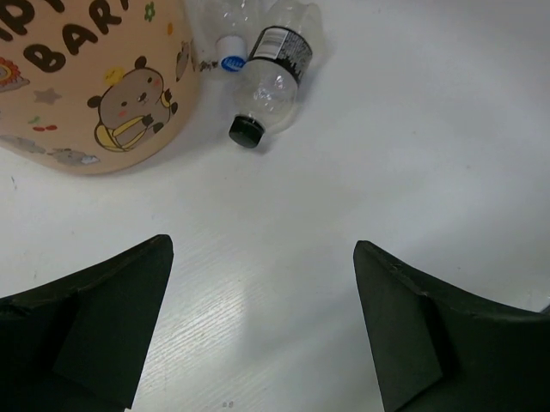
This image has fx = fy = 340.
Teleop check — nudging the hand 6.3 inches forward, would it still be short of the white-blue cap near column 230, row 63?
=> yes
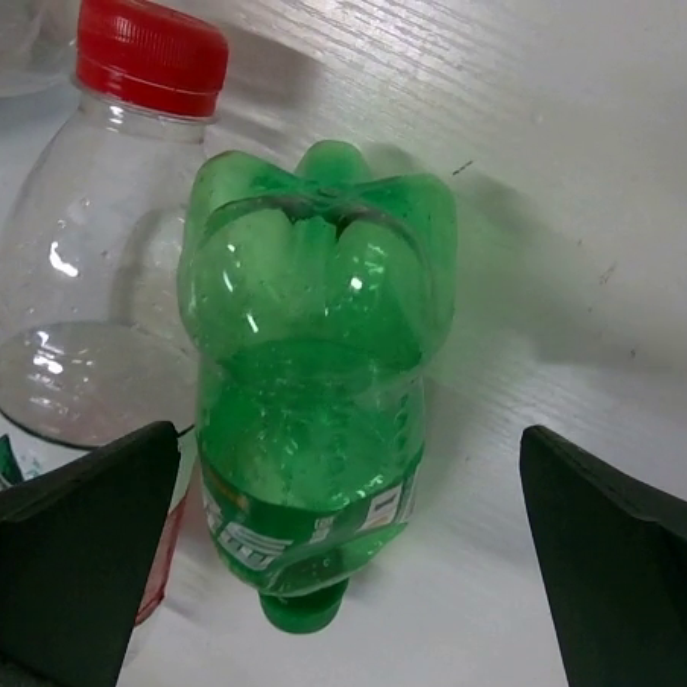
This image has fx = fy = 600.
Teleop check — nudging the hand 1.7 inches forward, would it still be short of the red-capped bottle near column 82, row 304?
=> no
